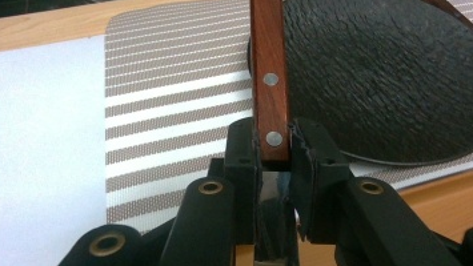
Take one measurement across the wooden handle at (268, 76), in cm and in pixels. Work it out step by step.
True size ≈ 1.1 cm
Endpoints: (254, 77), (286, 75)
Apparent size = √((286 - 254)² + (77 - 75)²) = 32 px
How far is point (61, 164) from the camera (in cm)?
21.3
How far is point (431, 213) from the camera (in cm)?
18.7
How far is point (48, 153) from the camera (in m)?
0.218
